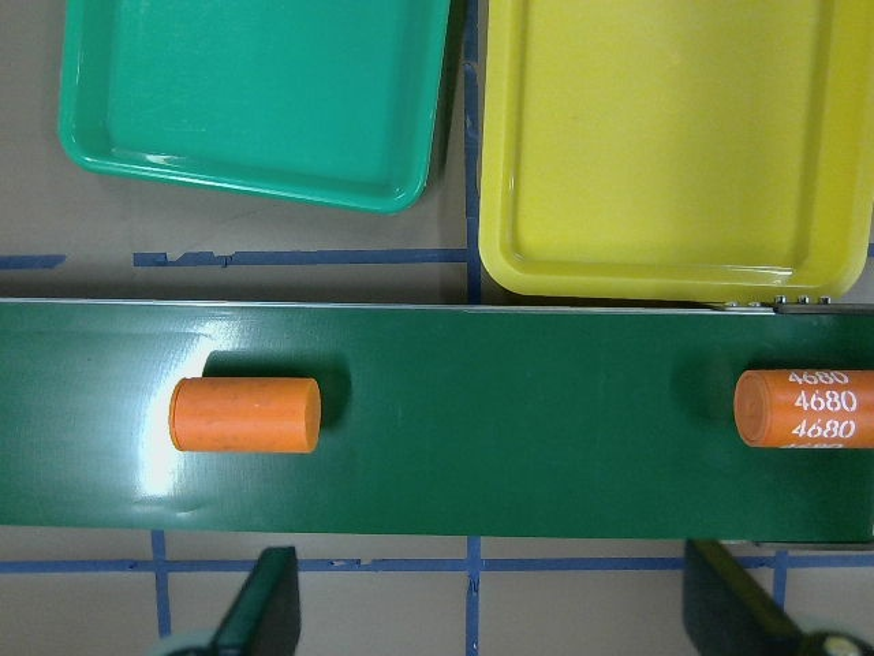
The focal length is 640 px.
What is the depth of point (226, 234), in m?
0.462
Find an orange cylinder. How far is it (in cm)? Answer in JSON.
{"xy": [268, 416], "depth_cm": 37.2}
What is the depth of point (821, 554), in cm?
48.5
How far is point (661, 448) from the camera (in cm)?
40.4
